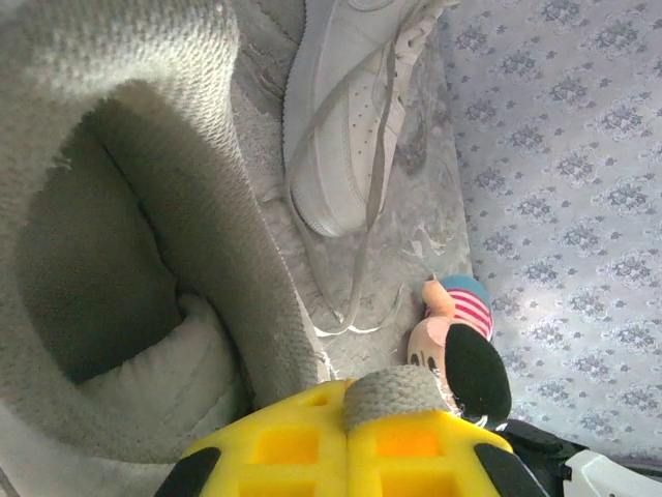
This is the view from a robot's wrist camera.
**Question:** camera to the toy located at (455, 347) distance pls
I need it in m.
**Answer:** It's 0.366m away.

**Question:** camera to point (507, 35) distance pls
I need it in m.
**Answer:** It's 0.633m away.

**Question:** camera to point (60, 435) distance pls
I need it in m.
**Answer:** It's 0.071m away.

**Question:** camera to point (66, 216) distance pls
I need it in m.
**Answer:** It's 0.115m away.

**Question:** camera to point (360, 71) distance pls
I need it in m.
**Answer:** It's 0.253m away.

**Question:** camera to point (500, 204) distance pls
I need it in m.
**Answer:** It's 0.706m away.

